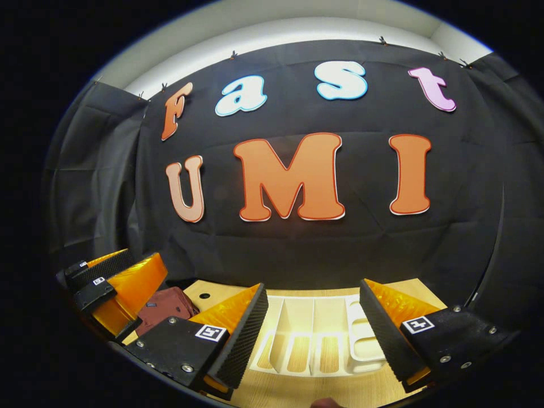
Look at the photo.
Between point (213, 84) and point (282, 81), which is nearer the lens?
Answer: That's point (282, 81).
How far off is point (282, 81) from point (363, 169) (centimetres)?
Answer: Estimated: 49.3 cm.
Where along the depth axis is point (364, 211), counting from the camera (centimetres)?
Answer: It's about 57.8 cm away.
From the camera, how far is point (363, 169) (centimetres)?
Answer: That's 55.0 cm.
Determine whether point (395, 228) is located at a distance greater than 30 cm from the camera. True or false?
Answer: true
